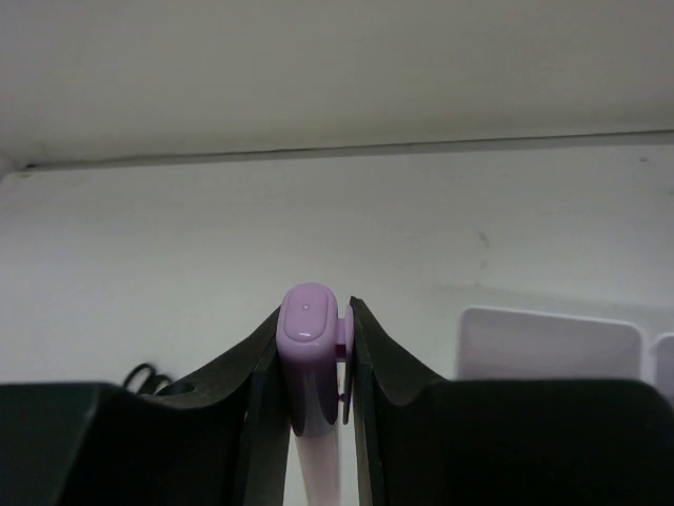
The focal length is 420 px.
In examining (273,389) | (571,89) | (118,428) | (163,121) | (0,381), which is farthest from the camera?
(163,121)

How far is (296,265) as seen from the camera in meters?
0.465

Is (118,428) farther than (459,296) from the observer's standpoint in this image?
No

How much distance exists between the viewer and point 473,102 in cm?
45.6

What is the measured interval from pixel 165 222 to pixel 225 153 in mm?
138

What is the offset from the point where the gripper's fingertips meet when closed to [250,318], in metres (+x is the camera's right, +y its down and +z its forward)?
(-0.090, 0.048, 0.296)

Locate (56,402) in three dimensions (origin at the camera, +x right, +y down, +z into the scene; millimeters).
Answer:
(-23, 12, 34)

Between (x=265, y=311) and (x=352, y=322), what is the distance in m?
0.339

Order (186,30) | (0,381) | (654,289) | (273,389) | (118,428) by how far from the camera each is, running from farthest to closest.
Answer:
1. (0,381)
2. (186,30)
3. (654,289)
4. (273,389)
5. (118,428)

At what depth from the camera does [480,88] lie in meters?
0.438

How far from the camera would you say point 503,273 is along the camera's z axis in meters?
0.390

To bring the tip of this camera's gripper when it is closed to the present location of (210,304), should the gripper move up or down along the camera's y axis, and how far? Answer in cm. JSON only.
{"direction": "down", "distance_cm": 3.5}

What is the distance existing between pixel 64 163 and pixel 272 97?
0.465m

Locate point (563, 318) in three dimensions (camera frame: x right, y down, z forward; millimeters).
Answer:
(123, 35, 226)

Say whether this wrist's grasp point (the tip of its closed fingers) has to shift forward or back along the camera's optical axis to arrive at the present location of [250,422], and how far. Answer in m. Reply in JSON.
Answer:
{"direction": "back", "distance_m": 0.105}

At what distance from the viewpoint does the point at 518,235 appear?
40.6cm

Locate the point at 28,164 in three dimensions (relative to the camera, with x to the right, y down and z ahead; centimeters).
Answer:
(-58.9, -17.3, 78.1)

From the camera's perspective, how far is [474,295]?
388mm

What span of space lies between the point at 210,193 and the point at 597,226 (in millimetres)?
461

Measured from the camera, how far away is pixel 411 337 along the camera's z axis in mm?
384

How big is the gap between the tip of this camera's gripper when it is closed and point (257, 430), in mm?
103

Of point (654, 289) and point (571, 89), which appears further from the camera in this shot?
point (571, 89)

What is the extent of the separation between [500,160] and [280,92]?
26.9 cm

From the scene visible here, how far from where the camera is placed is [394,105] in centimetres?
48.3

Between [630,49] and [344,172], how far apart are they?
306mm

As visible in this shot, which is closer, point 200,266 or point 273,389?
point 273,389

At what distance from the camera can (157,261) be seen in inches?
20.82
